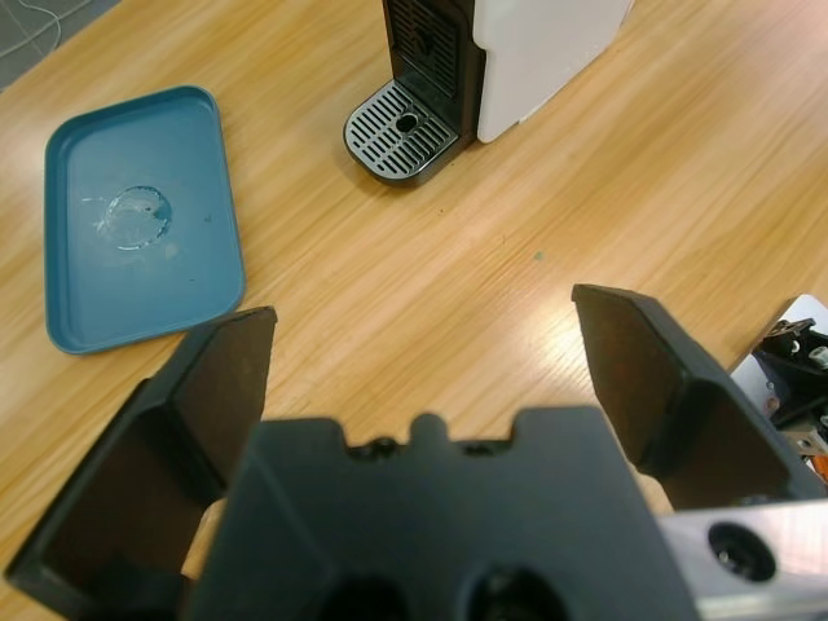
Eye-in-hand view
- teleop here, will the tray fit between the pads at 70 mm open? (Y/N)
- N
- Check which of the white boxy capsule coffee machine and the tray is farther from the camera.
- The tray
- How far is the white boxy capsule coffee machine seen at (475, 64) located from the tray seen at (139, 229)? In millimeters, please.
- 314 mm
